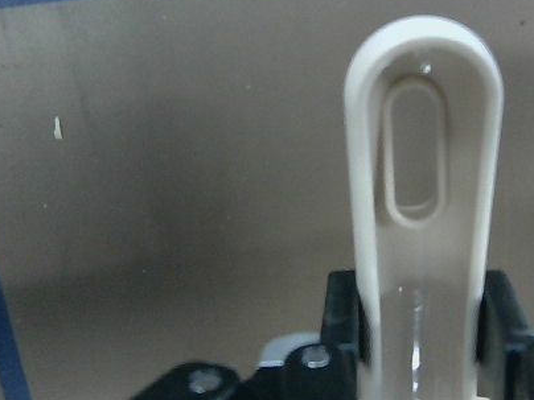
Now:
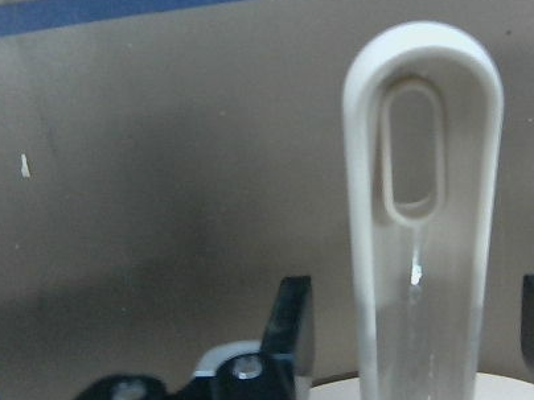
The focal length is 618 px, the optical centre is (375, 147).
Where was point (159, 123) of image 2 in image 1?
[187, 93]
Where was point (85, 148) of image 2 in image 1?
[115, 114]
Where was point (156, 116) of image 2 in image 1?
[185, 87]
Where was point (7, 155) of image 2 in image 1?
[41, 117]
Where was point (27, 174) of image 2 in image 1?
[59, 136]
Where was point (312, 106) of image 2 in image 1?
[334, 84]
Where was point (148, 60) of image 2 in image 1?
[181, 32]
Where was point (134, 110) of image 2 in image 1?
[164, 79]
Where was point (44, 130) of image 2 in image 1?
[77, 94]
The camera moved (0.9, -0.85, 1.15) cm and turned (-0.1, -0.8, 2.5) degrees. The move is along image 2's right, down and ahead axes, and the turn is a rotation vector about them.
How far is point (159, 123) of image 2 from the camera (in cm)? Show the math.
Same point in image 1: (187, 93)
Lens distortion: small
Corrected for the turn = (187, 93) rotated by (0.1, 0.8, -2.5) degrees = (194, 100)
Parallax in x = 194 - 159 = 35 px
Pixels from centre = 194 - 375 = -181 px
Depth = (focal length * move right - pixels from centre * move ahead) / parallax = (618 * 0.9 - (-181) * 1.15) / 35 = (556.2 - (-208.15)) / 35 = 764.35 / 35 = 21.8 cm
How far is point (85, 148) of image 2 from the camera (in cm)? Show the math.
Same point in image 1: (115, 114)
Lens distortion: small
Corrected for the turn = (115, 114) rotated by (0.1, 0.8, -2.5) degrees = (124, 124)
Parallax in x = 124 - 85 = 39 px
Pixels from centre = 124 - 375 = -251 px
Depth = (focal length * move right - pixels from centre * move ahead) / parallax = (618 * 0.9 - (-251) * 1.15) / 39 = (556.2 - (-288.65)) / 39 = 844.85 / 39 = 21.7 cm
